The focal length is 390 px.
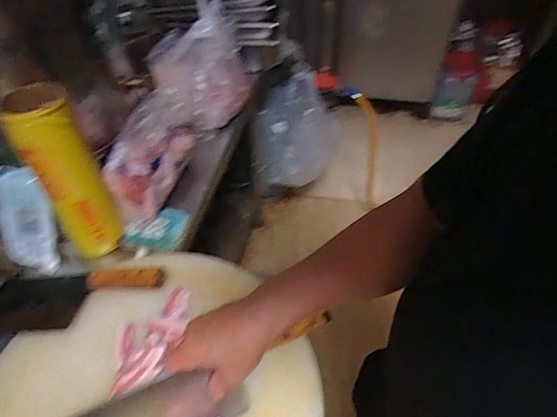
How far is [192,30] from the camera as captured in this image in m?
0.748

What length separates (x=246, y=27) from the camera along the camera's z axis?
90.0 centimetres

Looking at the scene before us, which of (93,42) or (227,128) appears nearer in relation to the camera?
(93,42)

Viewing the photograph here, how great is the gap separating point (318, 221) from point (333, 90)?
22.91 inches

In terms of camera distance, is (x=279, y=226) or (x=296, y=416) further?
(x=279, y=226)

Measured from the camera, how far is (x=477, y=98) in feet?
6.983

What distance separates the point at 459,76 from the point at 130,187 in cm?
195.4

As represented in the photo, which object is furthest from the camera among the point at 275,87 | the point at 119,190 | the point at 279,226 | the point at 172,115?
the point at 279,226

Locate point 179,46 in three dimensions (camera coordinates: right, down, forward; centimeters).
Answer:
(-19.9, -32.5, 76.9)

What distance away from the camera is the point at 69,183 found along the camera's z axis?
52.9cm

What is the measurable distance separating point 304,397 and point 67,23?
62.8cm

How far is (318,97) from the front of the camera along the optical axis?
1.314m

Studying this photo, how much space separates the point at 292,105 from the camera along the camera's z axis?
130.0cm

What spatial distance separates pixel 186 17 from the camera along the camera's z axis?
93.0cm

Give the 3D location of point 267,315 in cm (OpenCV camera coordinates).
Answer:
(-1.1, 10.0, 36.4)

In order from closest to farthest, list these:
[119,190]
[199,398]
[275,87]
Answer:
[199,398] → [119,190] → [275,87]

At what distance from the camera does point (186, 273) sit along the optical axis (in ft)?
1.808

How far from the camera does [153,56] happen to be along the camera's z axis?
2.534 feet

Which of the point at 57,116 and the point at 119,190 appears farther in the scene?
the point at 119,190

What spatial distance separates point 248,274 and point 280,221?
1.101 metres

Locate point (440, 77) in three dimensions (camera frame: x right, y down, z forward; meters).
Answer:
(0.828, -0.672, 2.054)

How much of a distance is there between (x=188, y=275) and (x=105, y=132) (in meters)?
0.365

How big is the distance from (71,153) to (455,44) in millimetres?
2058
